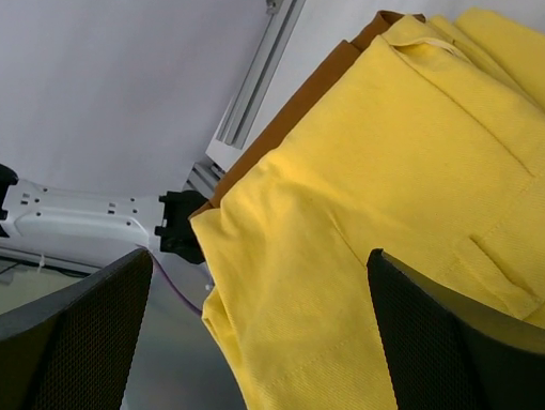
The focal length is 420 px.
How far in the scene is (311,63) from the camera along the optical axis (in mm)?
670

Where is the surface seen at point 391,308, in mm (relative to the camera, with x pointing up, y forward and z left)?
(-30, 121, -34)

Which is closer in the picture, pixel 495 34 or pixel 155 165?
pixel 495 34

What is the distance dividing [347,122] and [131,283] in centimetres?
22.6

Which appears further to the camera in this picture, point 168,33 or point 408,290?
point 168,33

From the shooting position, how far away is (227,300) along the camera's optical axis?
303mm

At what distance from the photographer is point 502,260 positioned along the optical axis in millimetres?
199

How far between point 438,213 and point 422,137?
51 millimetres

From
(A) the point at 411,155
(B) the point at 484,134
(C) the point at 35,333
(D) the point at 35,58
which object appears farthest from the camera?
(D) the point at 35,58

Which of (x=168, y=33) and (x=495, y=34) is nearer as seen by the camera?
(x=495, y=34)

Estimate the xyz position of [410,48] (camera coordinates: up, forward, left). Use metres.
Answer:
(0.107, 0.286, -0.095)

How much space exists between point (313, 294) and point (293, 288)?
0.02 metres

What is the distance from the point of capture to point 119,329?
11.3cm

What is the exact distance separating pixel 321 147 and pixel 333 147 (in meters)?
0.01

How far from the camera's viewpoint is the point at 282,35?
74.4 centimetres

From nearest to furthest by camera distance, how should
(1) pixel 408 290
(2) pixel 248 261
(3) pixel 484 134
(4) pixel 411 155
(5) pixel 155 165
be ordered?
1. (1) pixel 408 290
2. (3) pixel 484 134
3. (4) pixel 411 155
4. (2) pixel 248 261
5. (5) pixel 155 165

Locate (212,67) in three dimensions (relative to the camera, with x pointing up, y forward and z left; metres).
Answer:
(0.272, 0.825, 0.120)

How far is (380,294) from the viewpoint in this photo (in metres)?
0.13

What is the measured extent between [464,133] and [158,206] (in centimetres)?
41.1

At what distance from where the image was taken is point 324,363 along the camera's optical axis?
0.23m

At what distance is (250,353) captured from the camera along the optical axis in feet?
0.84

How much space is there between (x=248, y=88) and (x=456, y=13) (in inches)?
14.96

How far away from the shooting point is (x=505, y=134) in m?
0.21
